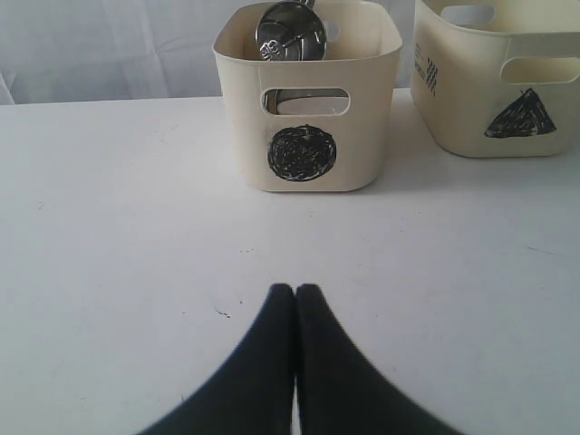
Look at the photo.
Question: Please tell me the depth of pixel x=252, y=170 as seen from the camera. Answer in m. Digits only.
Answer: 0.457

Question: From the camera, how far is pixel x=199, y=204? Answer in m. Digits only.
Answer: 0.462

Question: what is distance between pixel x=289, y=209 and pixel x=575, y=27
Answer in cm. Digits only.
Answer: 38.8

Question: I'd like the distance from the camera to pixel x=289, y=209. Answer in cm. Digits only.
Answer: 44.7

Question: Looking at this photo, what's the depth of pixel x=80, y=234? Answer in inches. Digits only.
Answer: 16.9

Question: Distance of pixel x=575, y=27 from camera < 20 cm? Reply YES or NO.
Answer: NO

